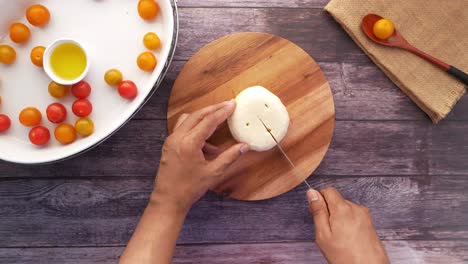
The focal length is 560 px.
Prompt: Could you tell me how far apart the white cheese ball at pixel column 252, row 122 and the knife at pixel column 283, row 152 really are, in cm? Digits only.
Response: 6.7

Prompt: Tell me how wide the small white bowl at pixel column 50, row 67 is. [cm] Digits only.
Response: 6.7

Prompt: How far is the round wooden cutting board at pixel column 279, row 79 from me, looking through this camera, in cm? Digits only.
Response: 86.7

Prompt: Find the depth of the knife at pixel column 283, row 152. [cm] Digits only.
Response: 84.9

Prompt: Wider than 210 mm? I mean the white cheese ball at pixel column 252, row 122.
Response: no

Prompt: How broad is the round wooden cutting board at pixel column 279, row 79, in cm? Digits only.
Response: 25.3

